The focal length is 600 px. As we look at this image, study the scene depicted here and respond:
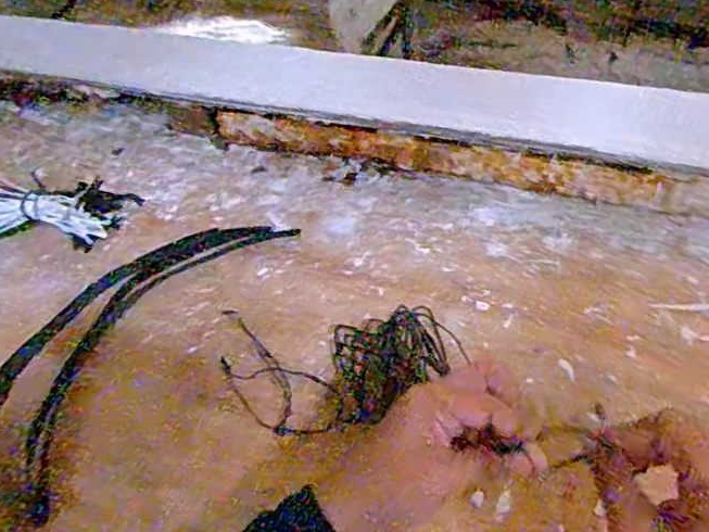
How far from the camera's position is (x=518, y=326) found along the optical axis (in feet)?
1.59

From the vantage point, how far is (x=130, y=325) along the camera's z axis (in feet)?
1.66

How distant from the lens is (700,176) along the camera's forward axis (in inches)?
20.51

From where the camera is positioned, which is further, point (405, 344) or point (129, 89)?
point (129, 89)

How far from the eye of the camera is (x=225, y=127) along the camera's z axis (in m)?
0.66

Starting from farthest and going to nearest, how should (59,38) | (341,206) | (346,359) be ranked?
(59,38)
(341,206)
(346,359)

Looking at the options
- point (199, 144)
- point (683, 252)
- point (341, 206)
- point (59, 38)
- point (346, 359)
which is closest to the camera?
point (346, 359)

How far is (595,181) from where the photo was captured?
0.56m

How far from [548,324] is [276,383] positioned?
0.730 ft

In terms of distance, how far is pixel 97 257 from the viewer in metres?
0.58

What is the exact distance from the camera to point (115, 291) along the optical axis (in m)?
0.54

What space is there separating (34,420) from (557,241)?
0.45 metres

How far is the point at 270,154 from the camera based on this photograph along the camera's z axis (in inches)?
25.92

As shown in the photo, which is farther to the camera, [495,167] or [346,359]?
[495,167]

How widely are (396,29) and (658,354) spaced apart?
4.358 ft

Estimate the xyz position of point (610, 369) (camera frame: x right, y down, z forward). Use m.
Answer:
(0.196, 0.079, 0.445)

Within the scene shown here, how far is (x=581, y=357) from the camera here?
0.46 m

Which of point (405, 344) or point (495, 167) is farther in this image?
point (495, 167)

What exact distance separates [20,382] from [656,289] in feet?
1.69

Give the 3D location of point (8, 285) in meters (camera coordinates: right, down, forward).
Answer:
(-0.303, 0.016, 0.567)

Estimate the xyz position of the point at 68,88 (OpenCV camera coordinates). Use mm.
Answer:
(-328, -206, 733)

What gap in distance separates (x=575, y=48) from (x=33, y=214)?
1470 mm

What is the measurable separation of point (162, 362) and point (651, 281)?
412 mm
